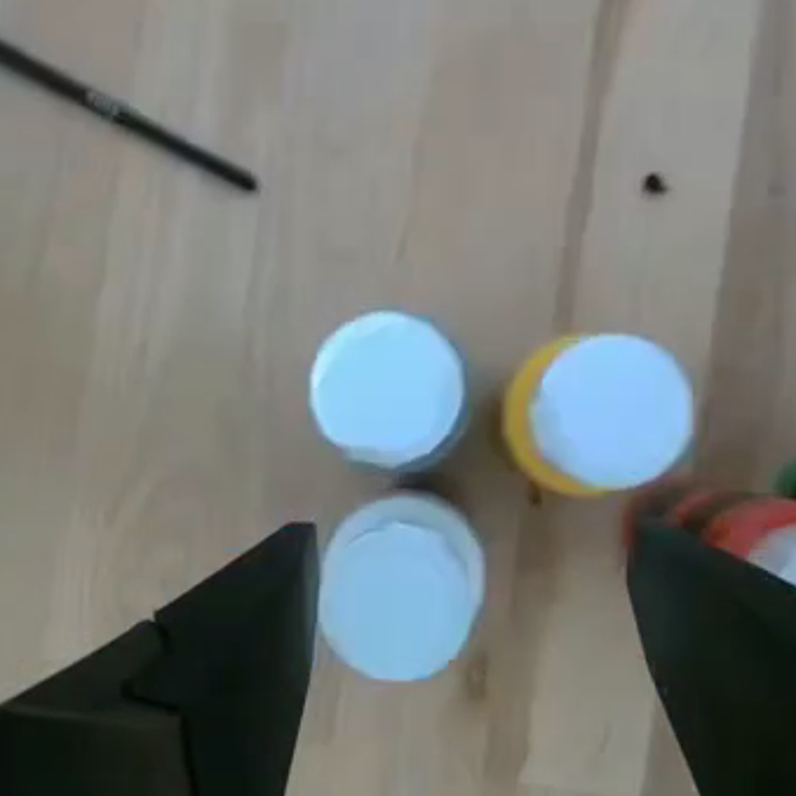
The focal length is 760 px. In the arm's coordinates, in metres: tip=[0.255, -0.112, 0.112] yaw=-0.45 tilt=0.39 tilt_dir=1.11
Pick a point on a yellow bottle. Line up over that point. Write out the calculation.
Yellow bottle: at (597, 416)
Where the gripper would land: (457, 530)
Gap right in the picture ≈ 0.024 m
Gap up in the picture ≈ 0.019 m
Picture right, in the arm's axes = (cos(yaw), sin(yaw)) = (cos(-0.45), sin(-0.45)) = (0.900, -0.435)
Picture up, in the arm's axes = (-sin(yaw), cos(yaw)) = (0.435, 0.900)
Move = gap right × picture right + gap up × picture up = 0.024 × (0.900, -0.435) + 0.019 × (0.435, 0.900) = (0.030, 0.007) m
Goal = tip + move = (0.255, -0.112) + (0.030, 0.007) = (0.285, -0.105) m
Length of the move = √(0.030² + 0.007²) = 0.031 m
Lined up already (within 0.02 m)? 0.031 ≥ 0.02, so no
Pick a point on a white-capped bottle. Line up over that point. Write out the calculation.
White-capped bottle: at (402, 588)
Where the gripper would land: (457, 530)
Gap right in the picture ≈ -0.010 m
Gap up in the picture ≈ -0.009 m
Picture right, in the arm's axes = (cos(yaw), sin(yaw)) = (cos(-0.45), sin(-0.45)) = (0.900, -0.435)
Picture up, in the arm's axes = (-sin(yaw), cos(yaw)) = (0.435, 0.900)
Move = gap right × picture right + gap up × picture up = -0.010 × (0.900, -0.435) + (-0.009) × (0.435, 0.900) = (-0.013, -0.004) m
Goal = tip + move = (0.255, -0.112) + (-0.013, -0.004) = (0.242, -0.116) m
Length of the move = √((-0.013)² + (-0.004)²) = 0.014 m
Lined up already (within 0.02 m)? 0.014 < 0.02, so yes
